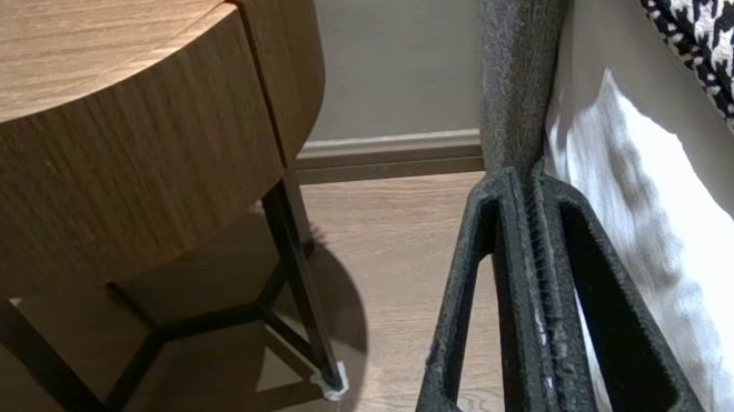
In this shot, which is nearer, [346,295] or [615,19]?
[615,19]

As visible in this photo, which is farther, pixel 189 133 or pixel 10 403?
pixel 10 403

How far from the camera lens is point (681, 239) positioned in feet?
1.161

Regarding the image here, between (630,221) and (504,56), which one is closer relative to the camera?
(630,221)

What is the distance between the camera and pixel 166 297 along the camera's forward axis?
1046 millimetres

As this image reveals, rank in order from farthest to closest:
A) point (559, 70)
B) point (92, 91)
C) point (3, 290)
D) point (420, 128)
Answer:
point (420, 128)
point (559, 70)
point (3, 290)
point (92, 91)

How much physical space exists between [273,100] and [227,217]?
0.094 meters

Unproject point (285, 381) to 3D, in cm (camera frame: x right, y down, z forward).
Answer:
(-10.6, 23.2, 95.8)

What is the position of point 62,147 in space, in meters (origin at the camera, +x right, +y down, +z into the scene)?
(-0.171, -0.033, 0.427)

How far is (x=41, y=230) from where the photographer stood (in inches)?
18.40

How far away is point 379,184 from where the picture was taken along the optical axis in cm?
117.2

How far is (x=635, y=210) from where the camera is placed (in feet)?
1.353

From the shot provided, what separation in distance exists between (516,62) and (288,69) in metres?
0.214

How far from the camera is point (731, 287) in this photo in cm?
32.1

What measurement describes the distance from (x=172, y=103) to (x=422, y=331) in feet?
2.023

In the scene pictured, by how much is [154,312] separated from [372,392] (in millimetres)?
326

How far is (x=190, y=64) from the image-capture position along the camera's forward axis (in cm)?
44.5

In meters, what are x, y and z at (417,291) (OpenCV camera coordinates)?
(0.074, 0.124, 1.031)

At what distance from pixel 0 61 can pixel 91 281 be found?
0.508 feet

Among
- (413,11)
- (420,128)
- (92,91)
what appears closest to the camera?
(92,91)

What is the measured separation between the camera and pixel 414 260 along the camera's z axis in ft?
3.502

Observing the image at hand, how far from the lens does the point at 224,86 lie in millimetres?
473

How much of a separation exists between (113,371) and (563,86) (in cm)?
70.7
